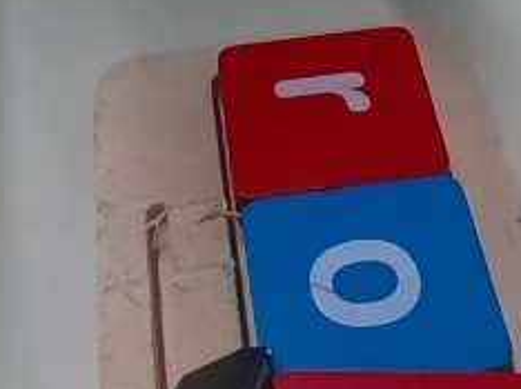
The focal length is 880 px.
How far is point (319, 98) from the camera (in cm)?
13.1
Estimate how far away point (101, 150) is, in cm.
13.5
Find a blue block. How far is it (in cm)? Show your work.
Position in the image: (372, 281)
Edges: (251, 298), (486, 270)
Apparent span = √((486 − 251)² + (298 − 270)²) = 237 px
Actual span ≈ 3.1 cm
Distance from the camera = focal length × actual span / apparent span = 880 × 3.1 / 237 = 11.5 cm
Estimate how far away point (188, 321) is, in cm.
11.8
